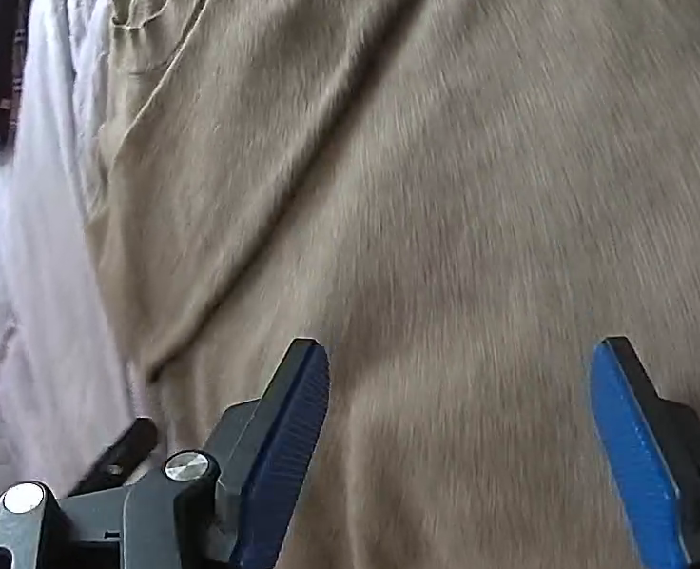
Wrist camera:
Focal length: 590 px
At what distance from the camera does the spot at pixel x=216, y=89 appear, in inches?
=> 10.6 inches
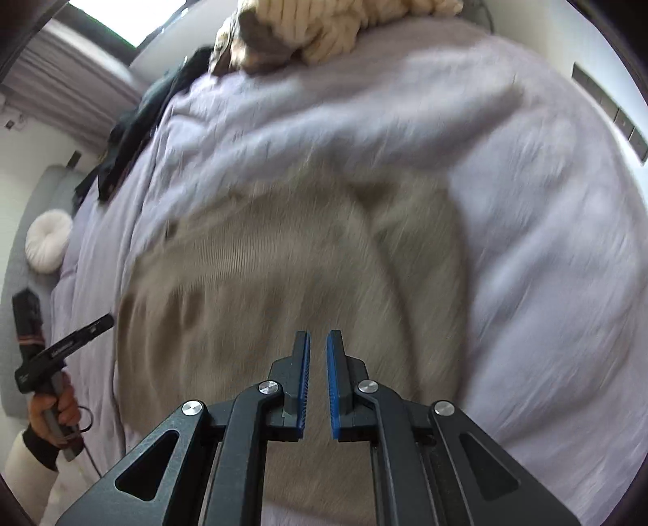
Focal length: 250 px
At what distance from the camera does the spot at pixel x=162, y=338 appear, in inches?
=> 10.0 inches
